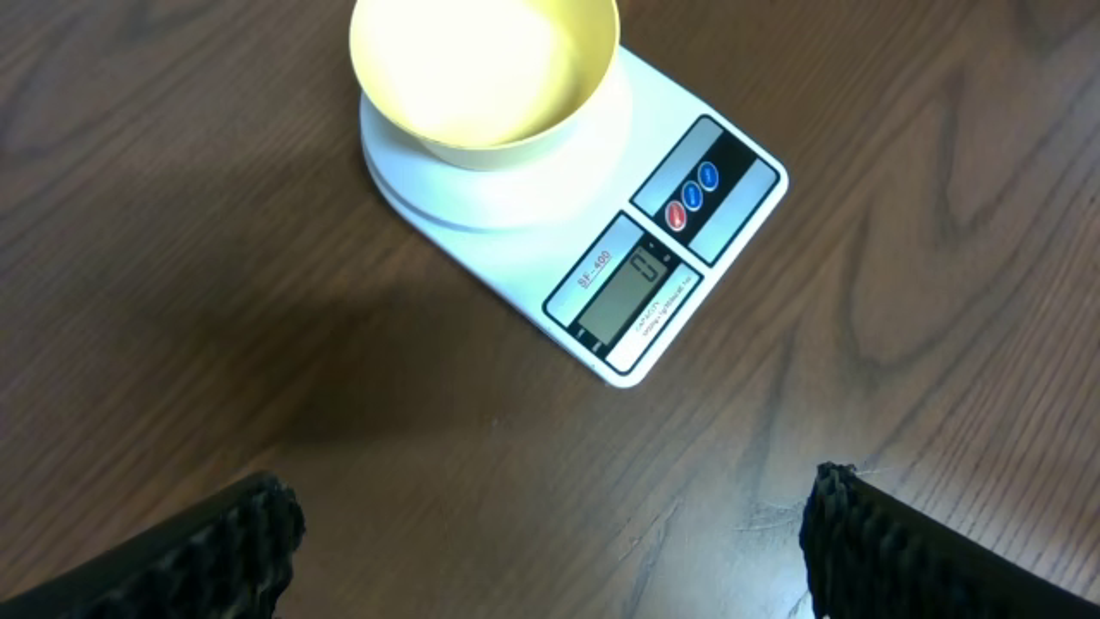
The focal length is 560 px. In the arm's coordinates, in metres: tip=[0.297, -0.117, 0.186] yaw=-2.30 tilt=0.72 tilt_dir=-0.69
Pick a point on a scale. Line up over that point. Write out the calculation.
Scale: at (602, 232)
Spot straight below the gripper: (563, 477)
Offset right in the picture ~ 0.020 m
Offset up in the picture ~ 0.121 m
Picture right, in the arm's axes = (cos(yaw), sin(yaw)) = (cos(-2.30), sin(-2.30)) = (-0.666, -0.746)
Picture up, in the arm's axes = (-sin(yaw), cos(yaw)) = (0.746, -0.666)
Move = offset right * picture right + offset up * picture up = 0.020 * (-0.666, -0.746) + 0.121 * (0.746, -0.666) = (0.077, -0.096) m
Target = tip + move = (0.297, -0.117) + (0.077, -0.096) = (0.374, -0.213) m
Length of the move = sqrt(0.077**2 + (-0.096)**2) = 0.123 m
Already lined up (within 0.02 m)? 0.123 >= 0.02, so no
